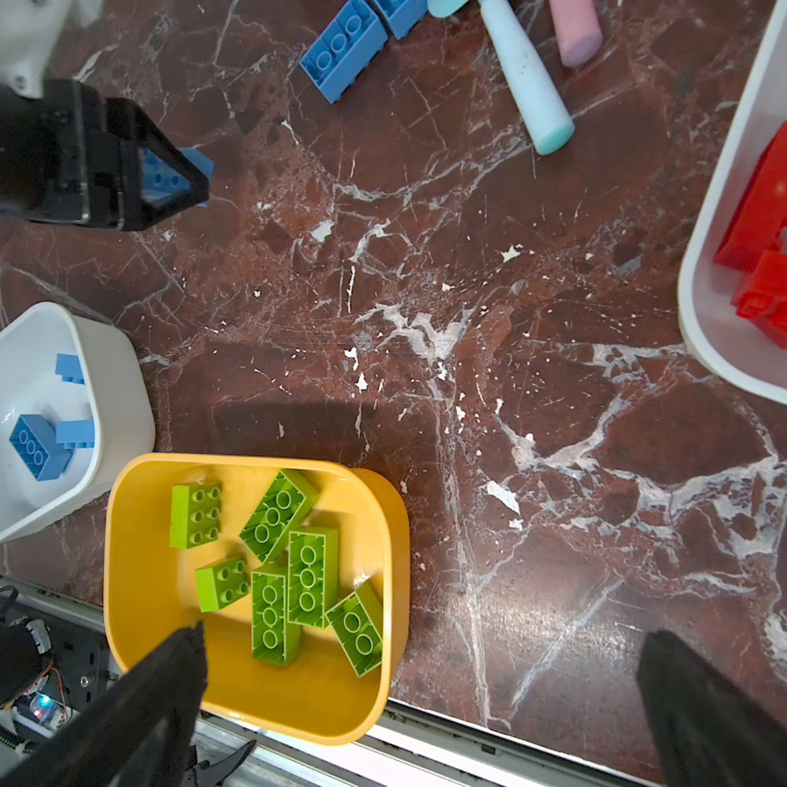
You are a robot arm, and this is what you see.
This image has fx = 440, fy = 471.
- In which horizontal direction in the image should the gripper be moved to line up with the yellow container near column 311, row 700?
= left
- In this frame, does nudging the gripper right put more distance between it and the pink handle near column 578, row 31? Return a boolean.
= false
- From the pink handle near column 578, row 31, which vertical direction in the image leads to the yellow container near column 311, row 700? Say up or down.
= down
